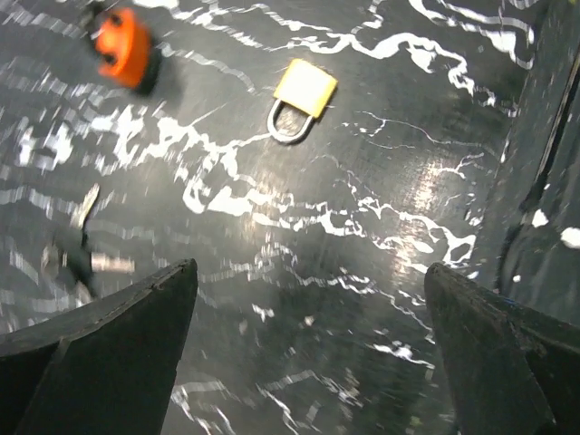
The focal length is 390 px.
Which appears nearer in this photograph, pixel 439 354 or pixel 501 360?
pixel 501 360

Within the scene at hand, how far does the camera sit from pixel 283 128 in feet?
0.96

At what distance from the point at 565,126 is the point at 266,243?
0.787 ft

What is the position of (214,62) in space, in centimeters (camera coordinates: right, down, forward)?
(-5.6, -11.6, 29.8)

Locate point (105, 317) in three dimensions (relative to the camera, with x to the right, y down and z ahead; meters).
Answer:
(-0.042, 0.023, 0.092)

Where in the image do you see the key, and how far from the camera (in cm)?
(75,258), 30.4 cm

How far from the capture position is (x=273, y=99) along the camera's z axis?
293mm

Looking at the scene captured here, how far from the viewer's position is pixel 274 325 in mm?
291

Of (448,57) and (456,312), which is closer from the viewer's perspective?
(456,312)

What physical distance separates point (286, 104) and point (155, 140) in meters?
0.10

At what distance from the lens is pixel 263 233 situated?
29.2 centimetres

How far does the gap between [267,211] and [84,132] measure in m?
0.15

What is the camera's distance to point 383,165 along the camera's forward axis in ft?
0.94

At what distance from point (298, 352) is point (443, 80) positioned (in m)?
0.23

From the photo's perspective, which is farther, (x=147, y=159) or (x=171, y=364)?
(x=147, y=159)

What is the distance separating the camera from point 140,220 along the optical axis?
11.83 inches

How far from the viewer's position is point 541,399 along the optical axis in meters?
0.07

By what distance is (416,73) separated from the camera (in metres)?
0.28
